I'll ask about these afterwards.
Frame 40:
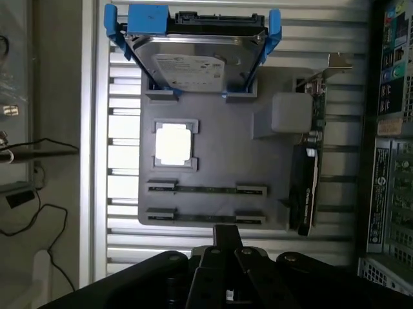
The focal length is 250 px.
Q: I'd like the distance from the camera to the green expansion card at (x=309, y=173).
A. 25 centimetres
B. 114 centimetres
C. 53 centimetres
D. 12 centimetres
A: A. 25 centimetres
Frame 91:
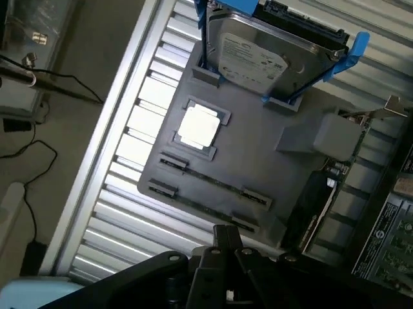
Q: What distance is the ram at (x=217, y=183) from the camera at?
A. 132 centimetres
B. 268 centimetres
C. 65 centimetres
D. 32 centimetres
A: D. 32 centimetres
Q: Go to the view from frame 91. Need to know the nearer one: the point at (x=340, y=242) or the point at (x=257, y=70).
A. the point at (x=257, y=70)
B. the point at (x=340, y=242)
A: A. the point at (x=257, y=70)
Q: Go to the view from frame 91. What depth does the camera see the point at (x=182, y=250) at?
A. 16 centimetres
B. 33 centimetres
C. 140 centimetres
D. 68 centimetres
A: B. 33 centimetres
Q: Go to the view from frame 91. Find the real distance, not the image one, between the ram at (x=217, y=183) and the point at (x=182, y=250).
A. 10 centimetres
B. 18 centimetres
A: A. 10 centimetres
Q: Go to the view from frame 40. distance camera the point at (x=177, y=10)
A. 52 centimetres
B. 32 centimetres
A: B. 32 centimetres
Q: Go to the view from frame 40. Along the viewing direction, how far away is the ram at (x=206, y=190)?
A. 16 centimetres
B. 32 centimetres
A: B. 32 centimetres
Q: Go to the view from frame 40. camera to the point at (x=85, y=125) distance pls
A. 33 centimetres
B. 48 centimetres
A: A. 33 centimetres
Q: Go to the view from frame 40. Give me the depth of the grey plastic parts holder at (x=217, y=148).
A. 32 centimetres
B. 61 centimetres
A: A. 32 centimetres
